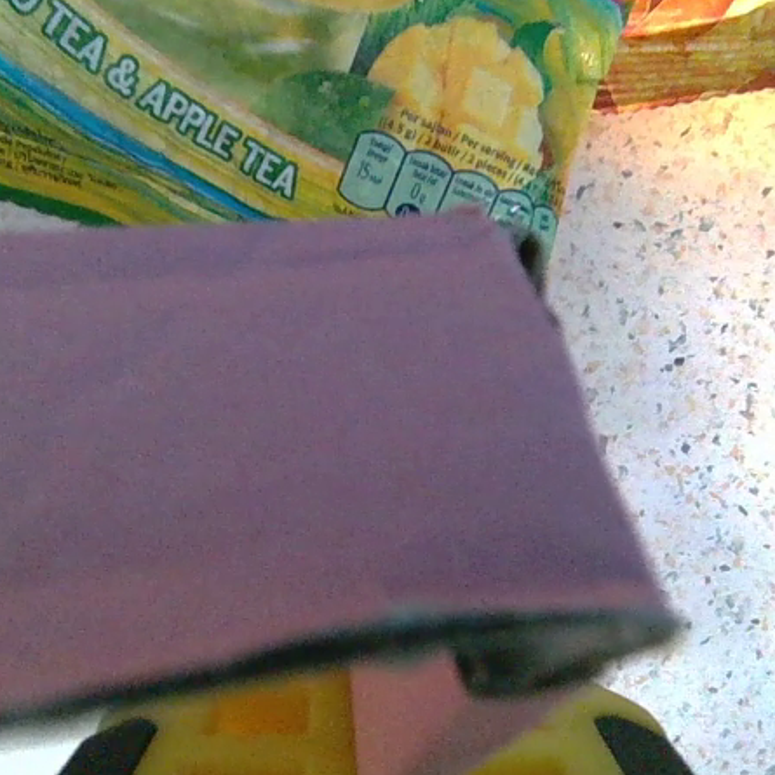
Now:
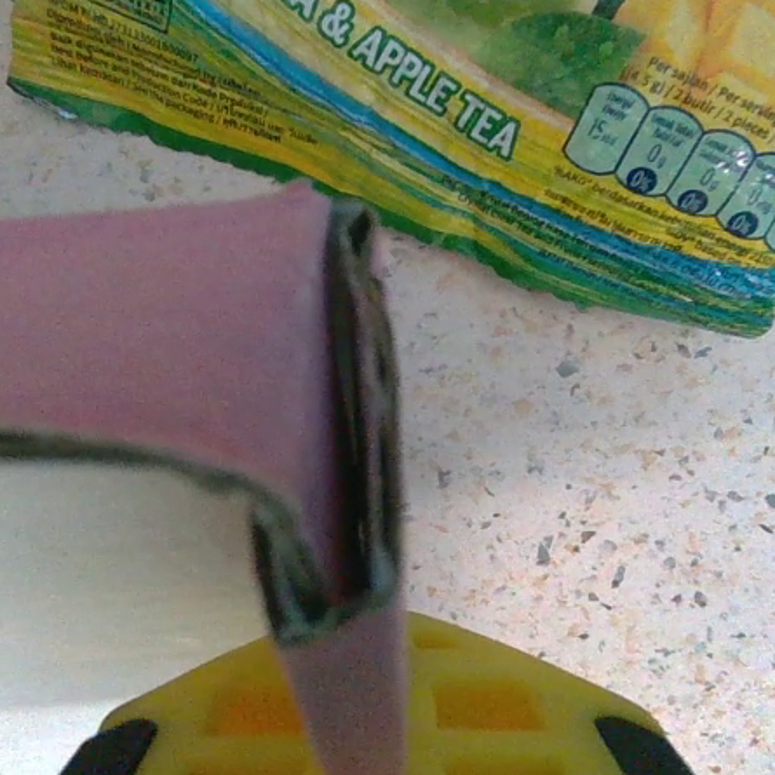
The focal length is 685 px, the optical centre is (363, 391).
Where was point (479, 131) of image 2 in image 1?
[263, 174]
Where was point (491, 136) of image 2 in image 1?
[274, 178]
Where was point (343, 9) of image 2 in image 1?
[128, 64]
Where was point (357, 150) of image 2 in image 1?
[155, 194]
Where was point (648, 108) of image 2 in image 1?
[405, 152]
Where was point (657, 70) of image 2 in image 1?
[408, 120]
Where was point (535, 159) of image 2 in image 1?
[315, 198]
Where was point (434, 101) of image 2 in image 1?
[220, 147]
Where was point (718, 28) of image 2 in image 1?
[454, 86]
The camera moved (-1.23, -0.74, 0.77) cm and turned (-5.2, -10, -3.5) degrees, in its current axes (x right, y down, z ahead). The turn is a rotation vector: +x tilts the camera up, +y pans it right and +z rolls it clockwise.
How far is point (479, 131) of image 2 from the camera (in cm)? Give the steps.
Match in image 1: (263, 174)
Lens distortion: small
With the camera's turn undone = (263, 174) rotated by (5.2, 10, 3.5) degrees = (398, 103)
Disparity in x = 398 − 479 = -81 px
Pixels from centre = 398 − 363 = 35 px
Depth = (focal length × move right − pixels from centre × move ahead) / disparity = (685 × (-1.23) − 35 × 0.77) / (-81) = (-842.55 − 26.95) / (-81) = -869.5 / (-81) = 10.7 cm
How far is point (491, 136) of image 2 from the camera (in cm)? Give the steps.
Match in image 1: (274, 178)
Lens distortion: small
With the camera's turn undone = (274, 178) rotated by (5.2, 10, 3.5) degrees = (409, 107)
Disparity in x = 409 − 491 = -82 px
Pixels from centre = 409 − 363 = 46 px
Depth = (focal length × move right − pixels from centre × move ahead) / disparity = (685 × (-1.23) − 46 × 0.77) / (-82) = (-842.55 − 35.42) / (-82) = -877.97 / (-82) = 10.7 cm
